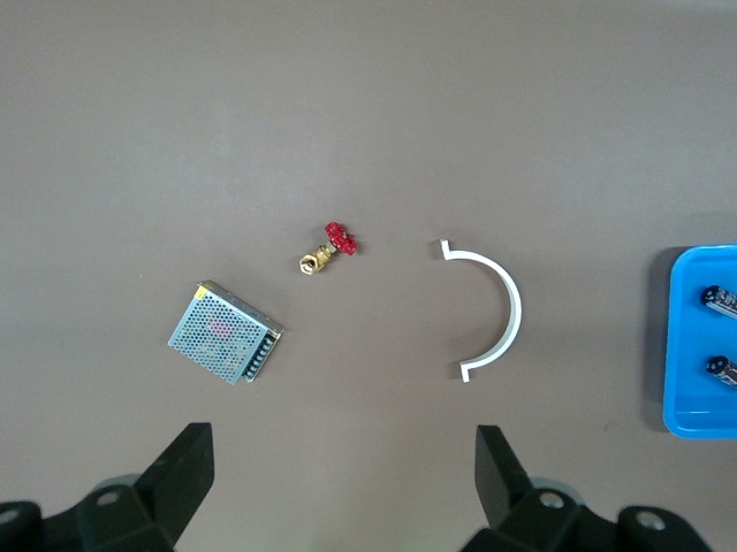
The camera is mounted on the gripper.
> Would a 6.1 centimetres slot accommodate the metal box widthwise?
no
> How far is the white curved bracket from me, looking through this camera?
about 59.2 centimetres
